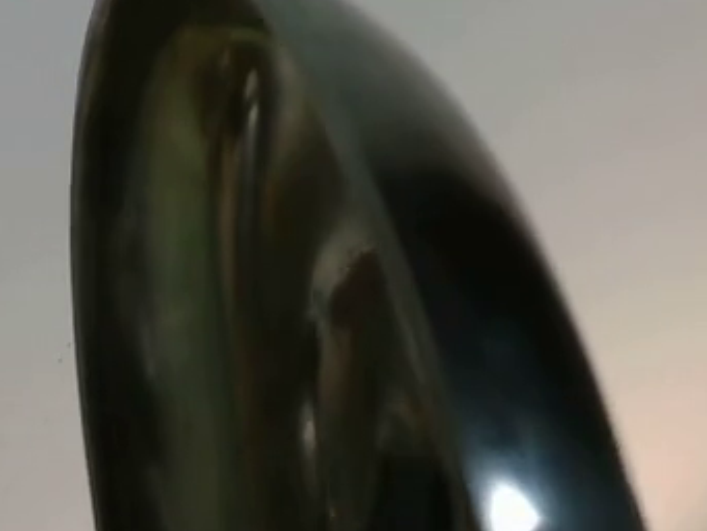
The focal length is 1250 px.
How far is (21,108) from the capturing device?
60.4 centimetres

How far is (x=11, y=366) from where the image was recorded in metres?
0.692

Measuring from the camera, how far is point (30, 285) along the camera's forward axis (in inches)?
26.17

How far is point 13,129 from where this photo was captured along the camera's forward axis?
60.9 cm

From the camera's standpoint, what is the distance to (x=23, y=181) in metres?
0.627

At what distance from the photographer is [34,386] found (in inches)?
27.80

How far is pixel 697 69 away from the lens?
2.401ft
